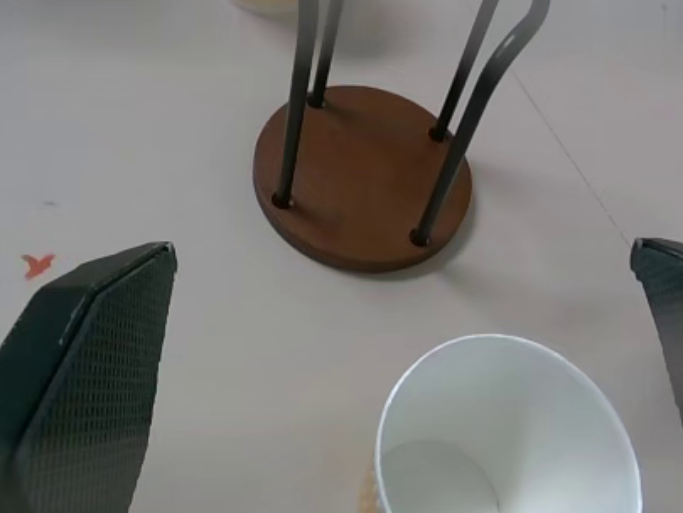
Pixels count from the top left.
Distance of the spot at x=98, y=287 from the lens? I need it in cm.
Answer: 7.8 cm
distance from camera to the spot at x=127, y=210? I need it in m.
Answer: 0.290 m
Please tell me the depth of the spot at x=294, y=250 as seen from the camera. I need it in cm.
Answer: 29.5 cm
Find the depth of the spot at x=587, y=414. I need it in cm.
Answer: 20.7 cm
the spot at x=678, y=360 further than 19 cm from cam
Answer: Nope
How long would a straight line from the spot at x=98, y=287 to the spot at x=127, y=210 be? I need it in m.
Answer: 0.223 m
